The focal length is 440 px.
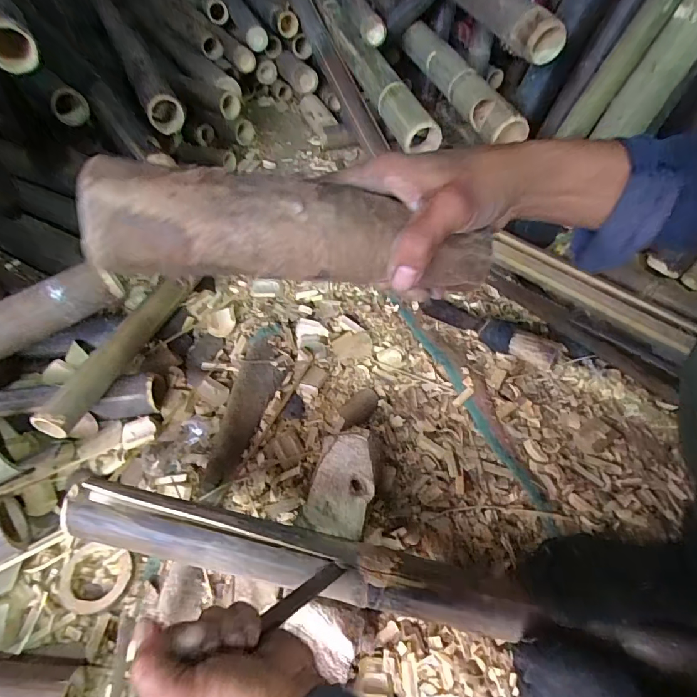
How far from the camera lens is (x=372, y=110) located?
1.03 m

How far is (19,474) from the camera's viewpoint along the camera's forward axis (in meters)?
0.53

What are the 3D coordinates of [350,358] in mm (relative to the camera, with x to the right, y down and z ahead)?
(3, 16, 667)

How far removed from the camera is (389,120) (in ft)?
2.91

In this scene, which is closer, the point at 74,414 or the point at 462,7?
the point at 74,414

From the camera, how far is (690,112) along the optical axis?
0.86 meters

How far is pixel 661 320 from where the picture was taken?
0.65m

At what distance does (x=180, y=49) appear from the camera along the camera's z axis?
1.19 meters

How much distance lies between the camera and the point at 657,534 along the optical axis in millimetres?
508

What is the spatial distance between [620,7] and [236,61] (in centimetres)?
85.9

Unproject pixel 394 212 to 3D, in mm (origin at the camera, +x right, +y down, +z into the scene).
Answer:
(30, -87, 282)

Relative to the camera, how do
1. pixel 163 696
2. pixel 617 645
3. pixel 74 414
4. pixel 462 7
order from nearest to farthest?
pixel 163 696, pixel 617 645, pixel 74 414, pixel 462 7

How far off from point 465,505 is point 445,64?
2.805 feet

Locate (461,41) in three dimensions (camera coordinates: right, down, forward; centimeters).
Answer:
(28.5, -77.6, 110.4)

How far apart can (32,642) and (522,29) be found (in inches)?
41.67

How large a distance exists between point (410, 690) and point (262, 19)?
144.8 centimetres

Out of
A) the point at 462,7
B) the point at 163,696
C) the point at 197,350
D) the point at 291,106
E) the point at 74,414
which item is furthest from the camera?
the point at 291,106

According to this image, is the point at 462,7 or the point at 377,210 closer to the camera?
the point at 377,210

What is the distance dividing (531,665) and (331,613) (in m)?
0.18

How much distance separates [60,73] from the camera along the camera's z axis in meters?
0.83

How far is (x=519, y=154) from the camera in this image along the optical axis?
282 millimetres

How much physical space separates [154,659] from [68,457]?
0.38 metres

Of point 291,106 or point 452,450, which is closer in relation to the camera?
point 452,450
